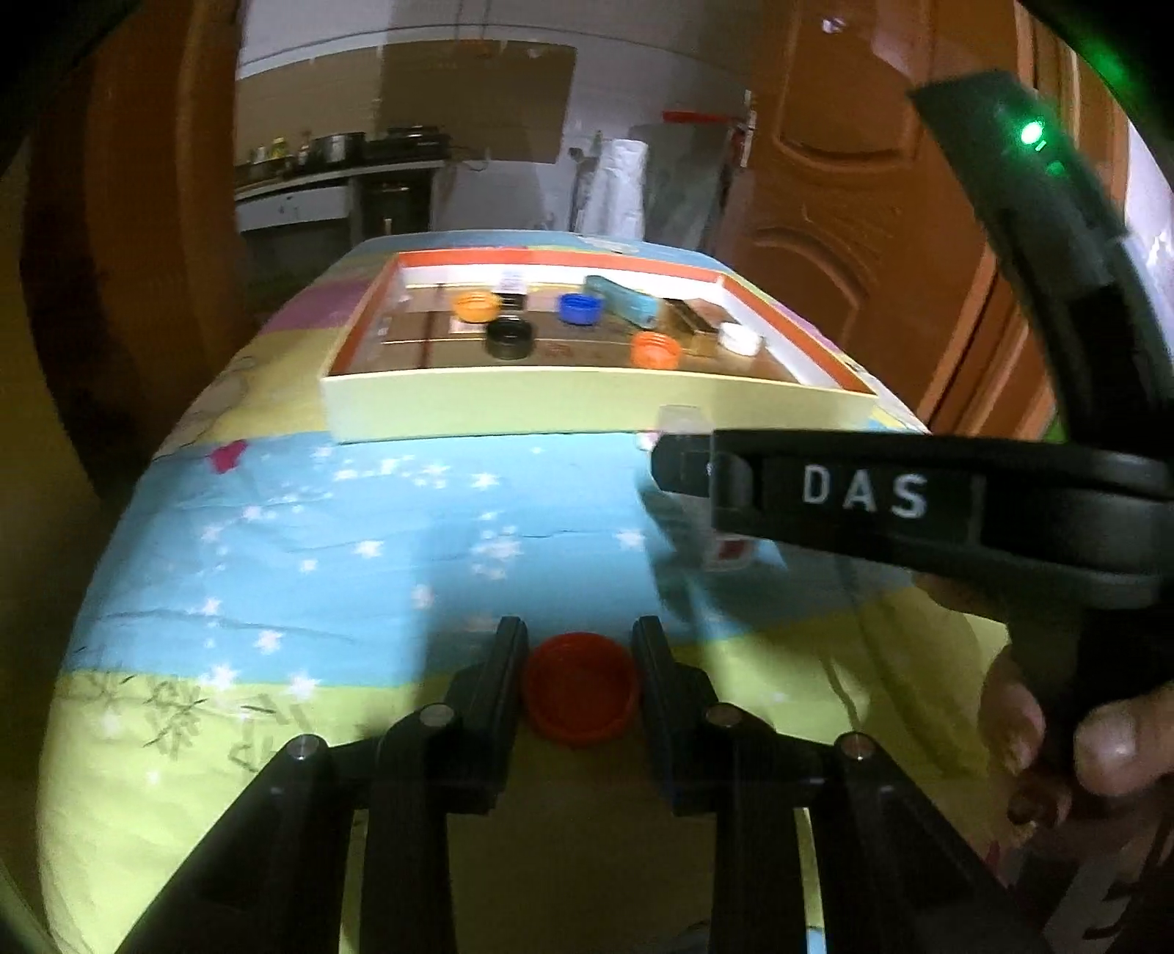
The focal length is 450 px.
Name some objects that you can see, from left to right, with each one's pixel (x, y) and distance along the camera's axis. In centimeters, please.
- orange bottle cap: [469, 307]; 25.9 cm
- black bottle cap: [511, 338]; 23.3 cm
- blue bottle cap: [580, 309]; 27.3 cm
- white plastic bag: [613, 207]; 126.3 cm
- orange bottle cap: [649, 350]; 25.4 cm
- white bottle cap: [734, 337]; 29.2 cm

